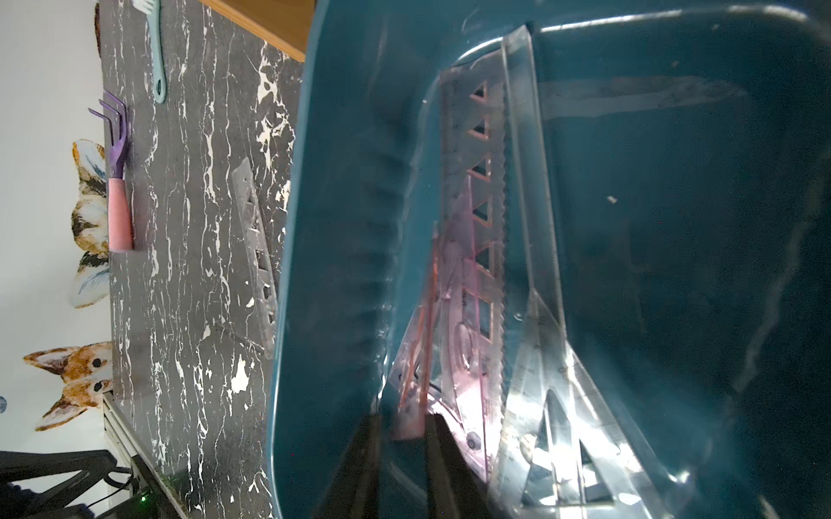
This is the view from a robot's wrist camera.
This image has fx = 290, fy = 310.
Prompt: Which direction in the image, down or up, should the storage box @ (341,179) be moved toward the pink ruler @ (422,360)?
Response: down

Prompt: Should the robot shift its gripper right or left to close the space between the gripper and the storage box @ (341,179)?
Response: left

